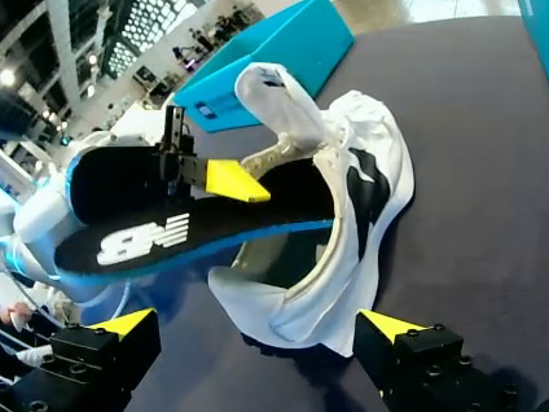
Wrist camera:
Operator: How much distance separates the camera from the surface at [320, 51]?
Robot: 46.9 cm
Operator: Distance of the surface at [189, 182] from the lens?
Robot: 19.1 cm
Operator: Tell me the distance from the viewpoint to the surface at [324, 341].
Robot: 17.9 cm
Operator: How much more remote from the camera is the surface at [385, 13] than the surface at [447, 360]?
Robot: 252.9 cm
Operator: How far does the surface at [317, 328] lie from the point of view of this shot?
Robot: 17.0 cm
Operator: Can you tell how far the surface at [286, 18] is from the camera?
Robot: 56.7 cm
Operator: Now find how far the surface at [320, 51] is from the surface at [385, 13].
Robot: 327.4 cm
